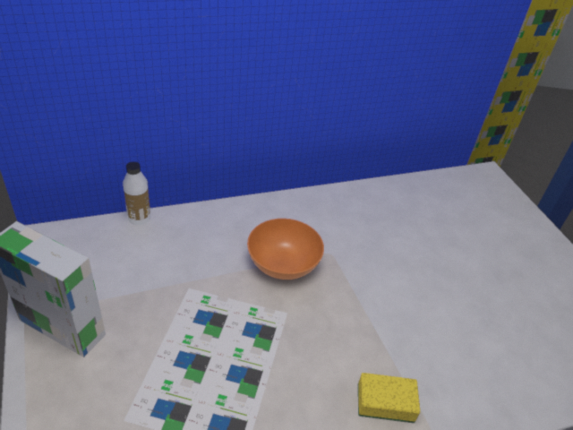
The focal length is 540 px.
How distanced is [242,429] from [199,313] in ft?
0.826

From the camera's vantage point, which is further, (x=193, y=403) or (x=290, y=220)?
(x=290, y=220)

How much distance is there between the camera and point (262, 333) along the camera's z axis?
1.054m

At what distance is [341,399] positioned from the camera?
38.04 inches

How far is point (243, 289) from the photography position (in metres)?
1.129

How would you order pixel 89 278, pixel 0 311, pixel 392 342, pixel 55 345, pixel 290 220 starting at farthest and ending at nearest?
1. pixel 0 311
2. pixel 290 220
3. pixel 392 342
4. pixel 55 345
5. pixel 89 278

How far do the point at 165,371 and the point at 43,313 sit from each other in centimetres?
23.5

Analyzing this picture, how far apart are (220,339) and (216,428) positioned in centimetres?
17.5

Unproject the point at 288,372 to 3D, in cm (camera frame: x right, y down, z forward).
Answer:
(0.4, 28.8, 99.7)

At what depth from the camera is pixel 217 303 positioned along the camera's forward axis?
1097mm

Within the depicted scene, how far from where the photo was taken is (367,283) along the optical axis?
1.174 meters

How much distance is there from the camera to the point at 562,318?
1153 mm

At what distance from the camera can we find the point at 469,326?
1.114 meters

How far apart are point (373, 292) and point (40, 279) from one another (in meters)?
0.650

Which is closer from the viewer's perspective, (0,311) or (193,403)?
(193,403)

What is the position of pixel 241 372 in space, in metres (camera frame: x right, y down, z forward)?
(-0.082, 0.286, 0.988)

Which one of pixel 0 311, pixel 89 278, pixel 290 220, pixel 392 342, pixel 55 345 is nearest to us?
pixel 89 278

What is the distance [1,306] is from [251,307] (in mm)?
1497

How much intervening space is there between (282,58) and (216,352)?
67.1 cm

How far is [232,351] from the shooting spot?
101.8 centimetres

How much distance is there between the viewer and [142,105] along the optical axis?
48.06 inches

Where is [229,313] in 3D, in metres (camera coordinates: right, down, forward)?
(-0.113, 0.197, 1.081)
